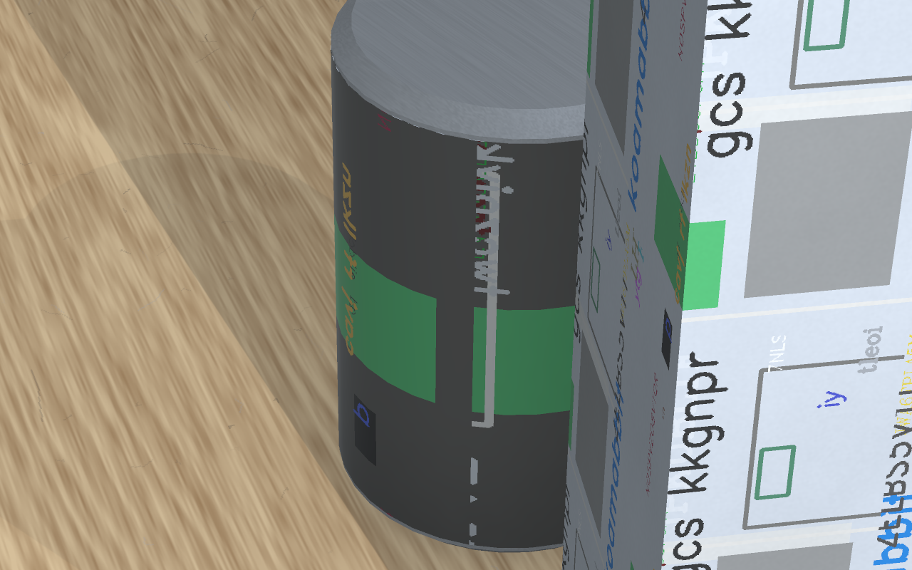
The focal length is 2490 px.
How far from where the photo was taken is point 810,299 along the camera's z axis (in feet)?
1.189

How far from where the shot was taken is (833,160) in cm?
34.8

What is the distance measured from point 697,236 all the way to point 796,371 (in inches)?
1.24

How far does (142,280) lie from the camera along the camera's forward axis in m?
0.601

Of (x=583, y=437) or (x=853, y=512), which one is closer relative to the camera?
(x=853, y=512)

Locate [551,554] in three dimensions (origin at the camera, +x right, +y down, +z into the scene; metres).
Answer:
(0.020, 0.057, 0.524)

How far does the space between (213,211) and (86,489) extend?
0.356 feet

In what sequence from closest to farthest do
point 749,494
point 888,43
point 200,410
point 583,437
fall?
point 888,43 → point 749,494 → point 583,437 → point 200,410

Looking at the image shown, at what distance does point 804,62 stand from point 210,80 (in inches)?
14.08

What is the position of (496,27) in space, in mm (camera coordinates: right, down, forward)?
(8, -50, 483)

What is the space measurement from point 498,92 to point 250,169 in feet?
0.616

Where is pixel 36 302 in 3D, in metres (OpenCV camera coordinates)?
(-0.100, 0.004, 0.593)

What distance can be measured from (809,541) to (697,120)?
8.4 cm

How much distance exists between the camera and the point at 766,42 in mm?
335

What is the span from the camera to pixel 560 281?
478 mm

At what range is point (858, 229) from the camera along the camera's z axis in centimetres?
35.6

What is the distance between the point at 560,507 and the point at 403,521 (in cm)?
3.4

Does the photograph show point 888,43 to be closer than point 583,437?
Yes

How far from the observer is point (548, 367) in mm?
490

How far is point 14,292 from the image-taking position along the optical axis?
59.6cm

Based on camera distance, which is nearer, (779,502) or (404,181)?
(779,502)

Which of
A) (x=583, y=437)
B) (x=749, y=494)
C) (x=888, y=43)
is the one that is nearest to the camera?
(x=888, y=43)

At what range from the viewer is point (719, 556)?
390mm
